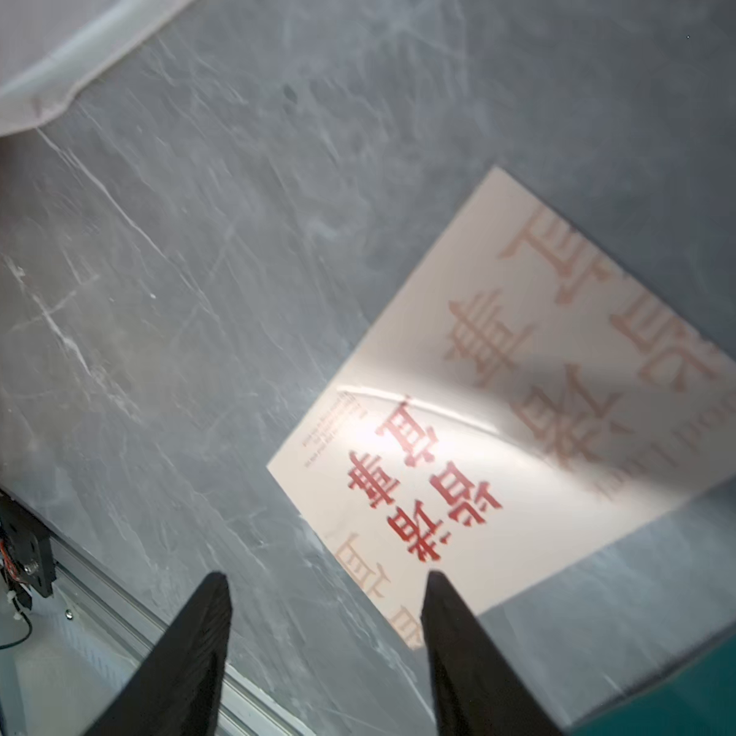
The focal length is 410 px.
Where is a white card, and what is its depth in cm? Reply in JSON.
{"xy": [530, 410], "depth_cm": 12.3}
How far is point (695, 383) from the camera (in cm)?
10.2
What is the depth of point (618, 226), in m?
0.103
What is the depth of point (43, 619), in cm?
41.3
